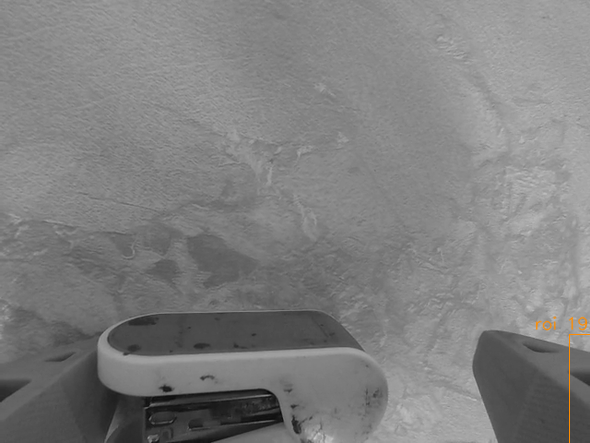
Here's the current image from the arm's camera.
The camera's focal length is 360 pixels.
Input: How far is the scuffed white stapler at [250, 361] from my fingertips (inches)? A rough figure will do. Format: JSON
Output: {"value_in": 1}
